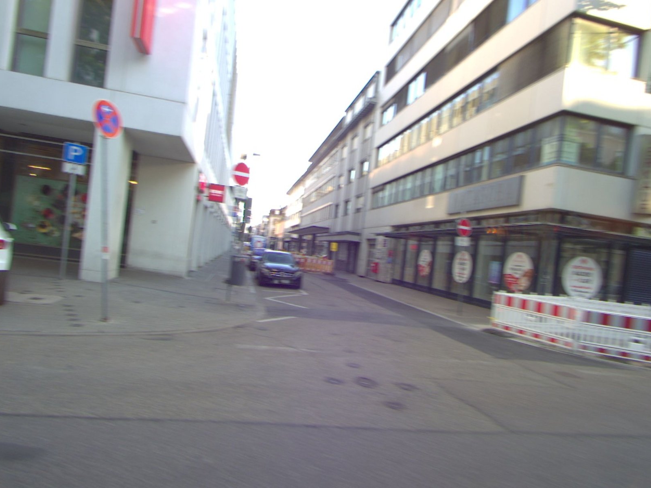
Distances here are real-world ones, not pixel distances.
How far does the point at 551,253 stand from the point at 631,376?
6660mm

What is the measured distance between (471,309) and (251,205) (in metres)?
9.43

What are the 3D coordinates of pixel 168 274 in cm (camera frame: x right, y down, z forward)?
(-532, 99, 1349)

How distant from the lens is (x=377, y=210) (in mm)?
29370

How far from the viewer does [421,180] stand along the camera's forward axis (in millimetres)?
23145

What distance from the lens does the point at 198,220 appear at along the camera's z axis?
57.3 feet

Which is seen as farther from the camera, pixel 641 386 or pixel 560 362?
pixel 560 362

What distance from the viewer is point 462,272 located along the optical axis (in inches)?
725

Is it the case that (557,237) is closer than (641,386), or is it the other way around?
(641,386)

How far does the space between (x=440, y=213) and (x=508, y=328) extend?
1026cm

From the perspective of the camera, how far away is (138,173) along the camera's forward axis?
522 inches

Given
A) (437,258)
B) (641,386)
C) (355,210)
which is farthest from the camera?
(355,210)

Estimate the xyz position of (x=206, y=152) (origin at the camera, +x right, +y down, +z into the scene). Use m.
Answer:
(-4.85, -3.59, 16.39)

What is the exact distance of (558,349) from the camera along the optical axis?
34.3 feet

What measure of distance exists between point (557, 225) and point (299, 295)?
850cm

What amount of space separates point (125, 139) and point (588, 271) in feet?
48.8

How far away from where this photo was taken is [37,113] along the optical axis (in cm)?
959

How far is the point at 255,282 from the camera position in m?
18.0

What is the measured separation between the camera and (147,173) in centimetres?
1333

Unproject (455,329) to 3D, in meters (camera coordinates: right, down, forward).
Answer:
(3.44, 2.20, 10.69)

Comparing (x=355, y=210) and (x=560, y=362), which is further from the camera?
(x=355, y=210)

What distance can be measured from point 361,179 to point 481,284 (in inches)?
750

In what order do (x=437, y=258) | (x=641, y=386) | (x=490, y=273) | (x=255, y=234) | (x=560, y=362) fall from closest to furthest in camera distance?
1. (x=641, y=386)
2. (x=560, y=362)
3. (x=490, y=273)
4. (x=437, y=258)
5. (x=255, y=234)
